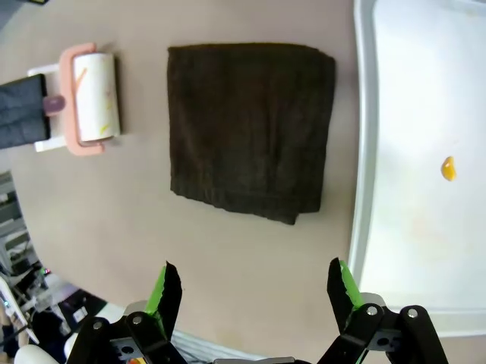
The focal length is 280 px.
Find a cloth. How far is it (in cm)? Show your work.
Position in the image: (250, 130)
Edges: (246, 213), (252, 42)
Size in pixels = sqrt((252 - 246)^2 + (213 - 42)^2) = 171 px
Physical size: about 16.9 cm
Distance = focal length * physical size / size in pixels = 280 * 16.9 / 171 = 27.7 cm
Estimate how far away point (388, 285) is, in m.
0.253
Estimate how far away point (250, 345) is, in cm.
36.4
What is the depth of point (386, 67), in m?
0.197
